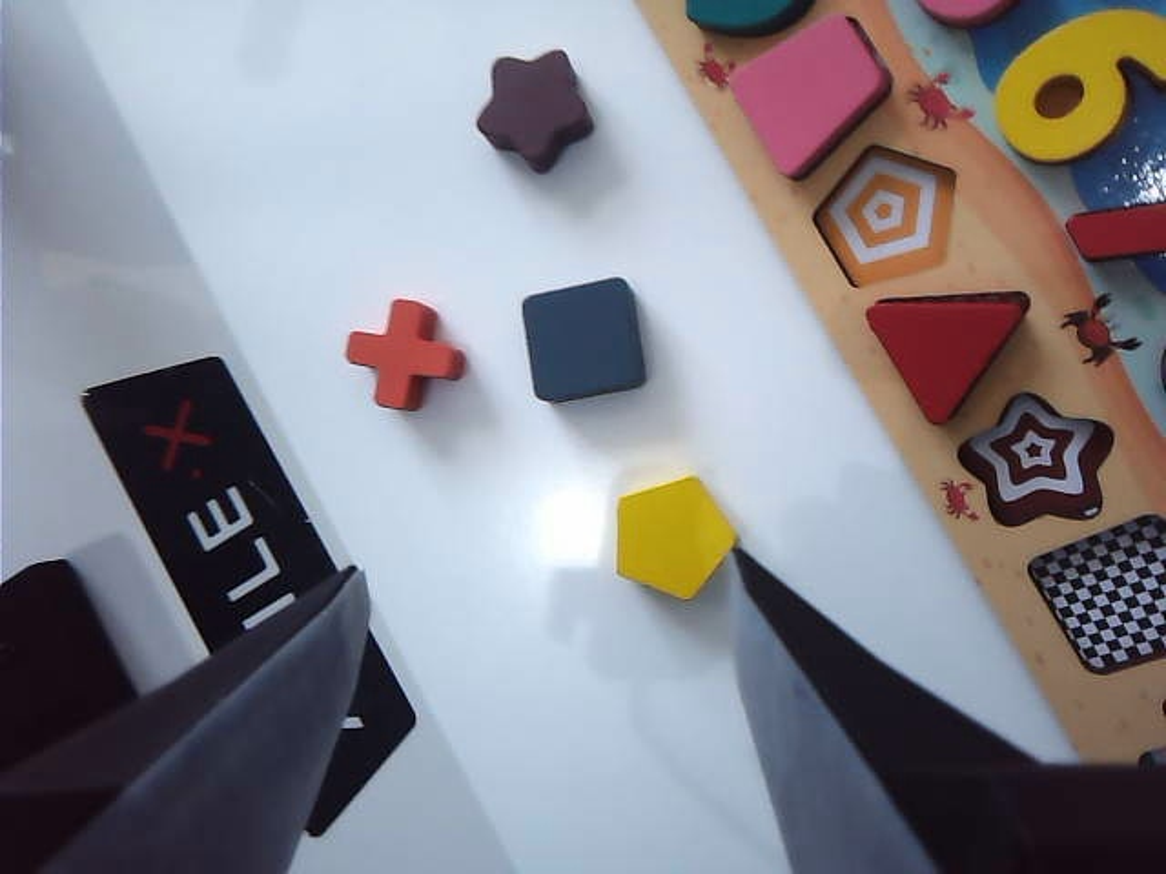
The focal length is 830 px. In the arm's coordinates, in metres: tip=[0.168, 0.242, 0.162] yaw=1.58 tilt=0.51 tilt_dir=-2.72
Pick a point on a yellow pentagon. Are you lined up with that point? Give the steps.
Yellow pentagon: pixel (678, 536)
Where the gripper would land: (627, 538)
Offset right in the image ≈ 0.014 m
Offset up in the image ≈ 0.003 m
Image right, in the arm's axes = (cos(yaw), sin(yaw)) = (cos(1.58), sin(1.58)) = (-0.009, 1.000)
Image up, in the arm's axes = (-sin(yaw), cos(yaw)) = (-1.000, -0.009)
Move = offset right · image right + offset up · image up = 0.014 · (-0.009, 1.000) + 0.003 · (-1.000, -0.009) = (-0.003, 0.014) m
Goal = tip + move = (0.168, 0.242) + (-0.003, 0.014) = (0.165, 0.256) m
Length of the move = √((-0.003)² + 0.014²) = 0.014 m
Lined up (within 0.02 m)? 0.014 < 0.02, so yes
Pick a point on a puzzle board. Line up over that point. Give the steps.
Puzzle board: pixel (1006, 244)
Where the gripper would land: (627, 538)
Offset right in the image ≈ 0.091 m
Offset up in the image ≈ 0.082 m
Image right, in the arm's axes = (cos(yaw), sin(yaw)) = (cos(1.58), sin(1.58)) = (-0.009, 1.000)
Image up, in the arm's axes = (-sin(yaw), cos(yaw)) = (-1.000, -0.009)
Move = offset right · image right + offset up · image up = 0.091 · (-0.009, 1.000) + 0.082 · (-1.000, -0.009) = (-0.083, 0.090) m
Goal = tip + move = (0.168, 0.242) + (-0.083, 0.090) = (0.085, 0.332) m
Length of the move = √((-0.083)² + 0.090²) = 0.122 m
Lined up before moving (within 0.02 m)? 0.122 ≥ 0.02, so no
